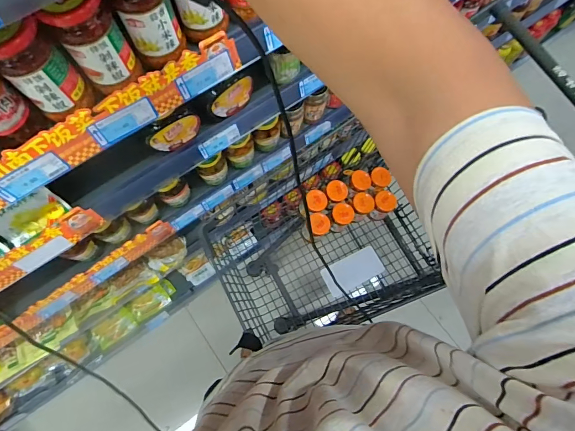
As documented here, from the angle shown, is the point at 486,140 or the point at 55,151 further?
the point at 55,151

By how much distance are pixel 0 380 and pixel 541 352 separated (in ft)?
4.010

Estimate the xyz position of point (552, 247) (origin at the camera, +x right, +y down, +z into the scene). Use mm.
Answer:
(115, 14, 153)

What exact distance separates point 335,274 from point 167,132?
668mm

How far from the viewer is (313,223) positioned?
96.5 centimetres

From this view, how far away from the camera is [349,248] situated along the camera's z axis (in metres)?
1.082

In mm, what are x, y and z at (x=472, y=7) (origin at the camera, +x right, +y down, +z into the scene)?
(480, -539, 912)

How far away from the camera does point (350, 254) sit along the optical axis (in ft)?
3.478

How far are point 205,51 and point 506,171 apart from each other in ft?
1.355

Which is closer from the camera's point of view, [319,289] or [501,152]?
[501,152]

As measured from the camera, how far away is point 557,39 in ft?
6.151

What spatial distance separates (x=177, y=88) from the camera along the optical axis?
1.570ft

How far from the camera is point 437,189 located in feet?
0.635

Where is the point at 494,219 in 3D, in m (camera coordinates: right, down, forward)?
(0.100, 0.002, 0.170)

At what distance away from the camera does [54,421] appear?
1303mm

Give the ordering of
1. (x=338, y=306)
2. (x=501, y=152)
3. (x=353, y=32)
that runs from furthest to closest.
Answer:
(x=338, y=306) → (x=353, y=32) → (x=501, y=152)

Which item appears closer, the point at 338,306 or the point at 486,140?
the point at 486,140

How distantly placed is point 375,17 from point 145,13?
1.001 ft

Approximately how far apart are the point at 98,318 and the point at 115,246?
319 mm

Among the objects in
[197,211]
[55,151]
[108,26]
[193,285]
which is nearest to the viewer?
[108,26]

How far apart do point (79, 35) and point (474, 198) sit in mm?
398

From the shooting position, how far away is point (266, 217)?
1.097 m

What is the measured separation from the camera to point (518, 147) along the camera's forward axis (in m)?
0.174
